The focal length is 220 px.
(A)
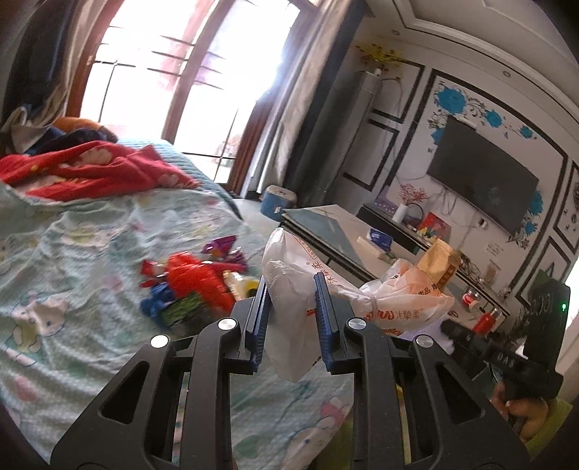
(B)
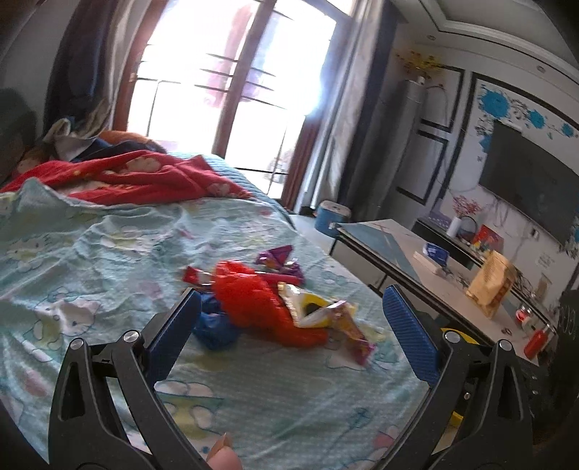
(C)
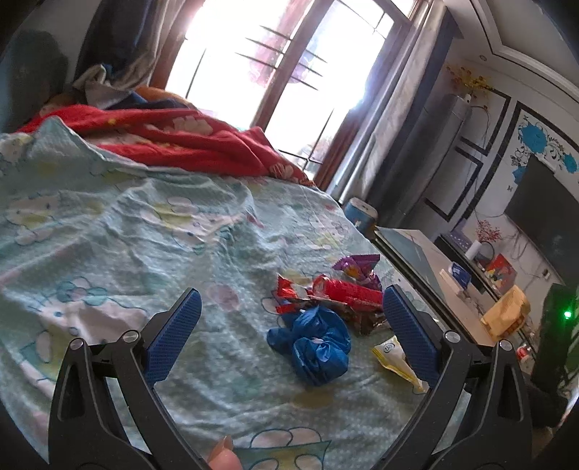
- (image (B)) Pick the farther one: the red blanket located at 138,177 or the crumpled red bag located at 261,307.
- The red blanket
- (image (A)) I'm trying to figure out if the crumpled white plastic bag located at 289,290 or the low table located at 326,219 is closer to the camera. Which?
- The crumpled white plastic bag
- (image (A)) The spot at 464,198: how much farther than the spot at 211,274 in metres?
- Approx. 1.52 m
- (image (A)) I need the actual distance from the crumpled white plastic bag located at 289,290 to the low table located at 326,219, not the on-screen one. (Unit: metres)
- Approx. 1.16 m
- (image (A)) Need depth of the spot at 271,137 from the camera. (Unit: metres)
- Approx. 1.97 m
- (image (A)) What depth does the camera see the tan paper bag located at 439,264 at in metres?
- Approx. 0.86 m
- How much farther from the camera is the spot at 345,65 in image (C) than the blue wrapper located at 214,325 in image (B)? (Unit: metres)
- 1.29 m
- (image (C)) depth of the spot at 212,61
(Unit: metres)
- Approx. 1.08 m
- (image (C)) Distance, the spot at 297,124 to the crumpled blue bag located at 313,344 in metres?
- Approx. 1.84 m
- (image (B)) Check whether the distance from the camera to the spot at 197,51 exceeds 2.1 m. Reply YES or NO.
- NO
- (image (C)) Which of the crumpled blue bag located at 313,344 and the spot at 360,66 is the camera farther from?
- The spot at 360,66
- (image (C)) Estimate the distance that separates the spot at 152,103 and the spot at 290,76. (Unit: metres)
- Approx. 1.08 m
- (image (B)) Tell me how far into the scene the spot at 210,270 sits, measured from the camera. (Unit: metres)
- Approx. 0.30 m
